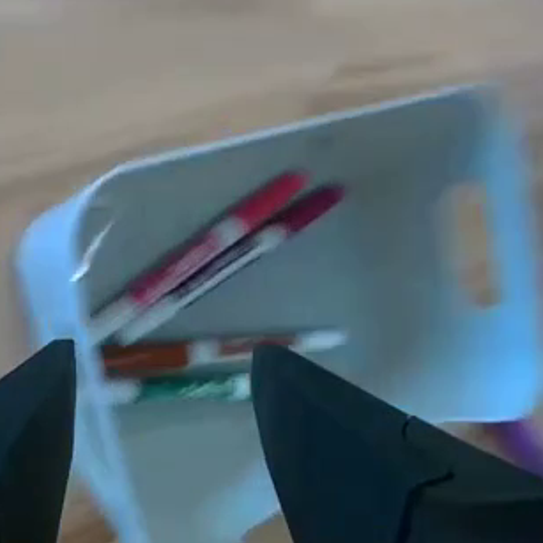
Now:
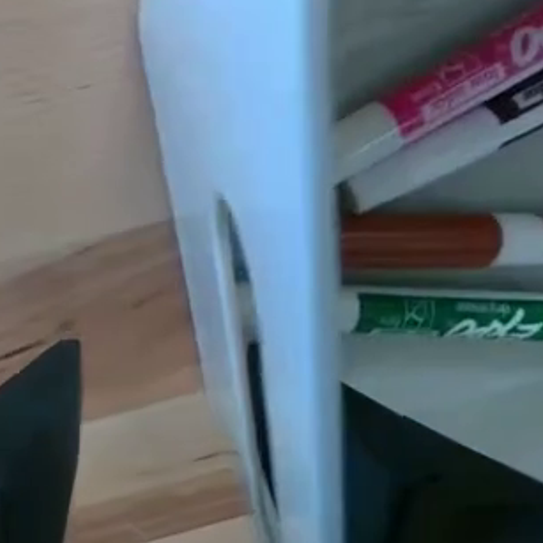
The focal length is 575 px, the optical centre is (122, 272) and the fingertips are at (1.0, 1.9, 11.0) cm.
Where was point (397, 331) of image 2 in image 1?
[155, 402]
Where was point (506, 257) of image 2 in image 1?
[197, 359]
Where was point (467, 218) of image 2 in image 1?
[175, 344]
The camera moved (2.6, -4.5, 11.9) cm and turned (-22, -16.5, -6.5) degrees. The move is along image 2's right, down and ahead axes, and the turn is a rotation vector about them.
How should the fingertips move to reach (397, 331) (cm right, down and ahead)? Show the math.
Match in image 1: (155, 402)
Lens distortion: small
Corrected for the turn = (155, 402) rotated by (22, 16.5, 6.5) degrees = (326, 191)
Parallax in y = 191 - 331 = -140 px
Pixels from centre = 191 - 272 = -81 px
Depth = (focal length · move down - pixels from centre · move ahead) / parallax = (575 · (-4.5) - (-81) · 11.9) / (-140) = (-2587.5 - (-963.9)) / (-140) = -1623.6 / (-140) = 11.6 cm
Right of the camera = (x - centre x) · depth / focal length = (397 - 122) · 11.6 / 575 = 5.5 cm
Down from the camera = (y - centre y) · depth / focal length = (331 - 272) · 11.6 / 575 = 1.2 cm
From the fingertips = (right, down, depth) - fingertips = (5.5, 1.2, 11.6) - (1.0, 1.9, 11.0) = (4.5, -0.7, 0.6) cm
If I closed now, would that point be between the fingertips? maybe
